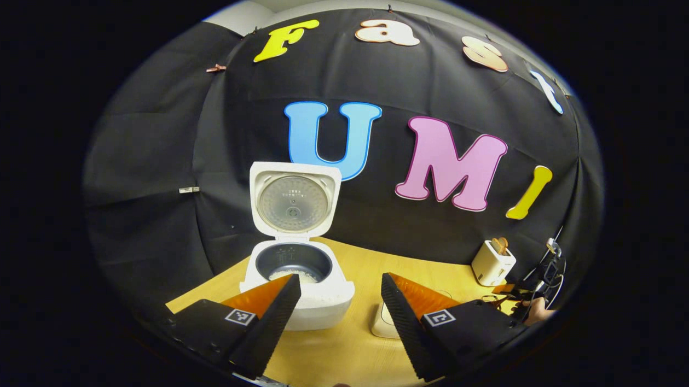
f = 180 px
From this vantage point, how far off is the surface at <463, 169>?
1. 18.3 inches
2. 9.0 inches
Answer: 1.
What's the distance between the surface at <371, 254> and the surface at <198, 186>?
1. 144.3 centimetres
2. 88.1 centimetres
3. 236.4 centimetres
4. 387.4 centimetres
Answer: 2.
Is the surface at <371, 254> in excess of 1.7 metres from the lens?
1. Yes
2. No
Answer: 2.
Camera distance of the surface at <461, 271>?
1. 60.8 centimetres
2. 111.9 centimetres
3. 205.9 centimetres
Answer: 1.
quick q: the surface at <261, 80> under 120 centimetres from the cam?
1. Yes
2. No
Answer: 1.
